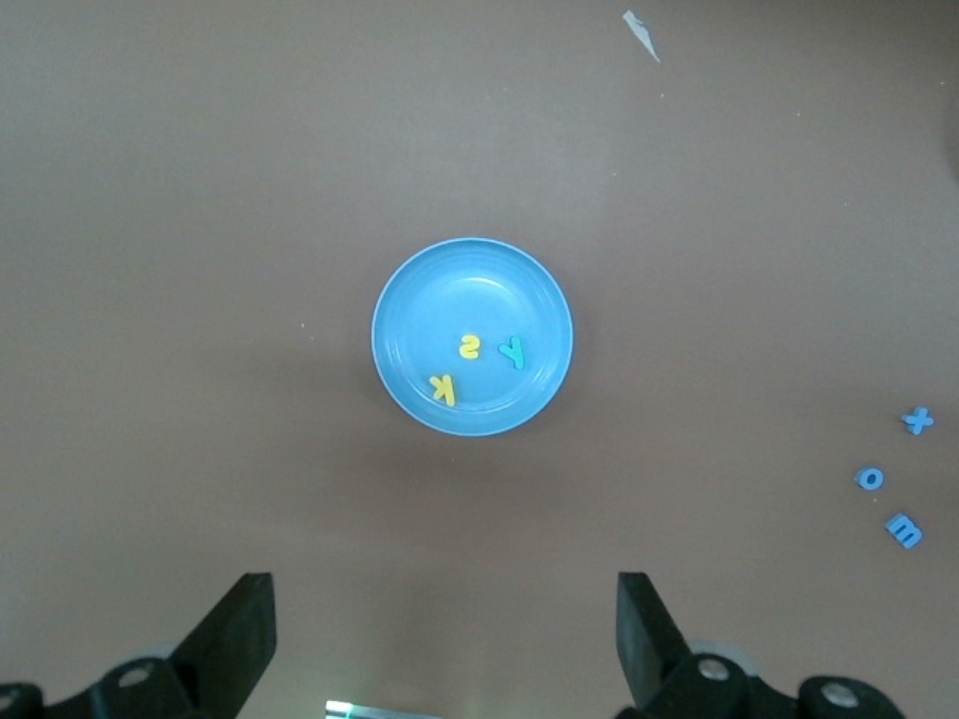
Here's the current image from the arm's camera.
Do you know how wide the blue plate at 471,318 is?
19.7cm.

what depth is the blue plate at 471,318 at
58.7cm.

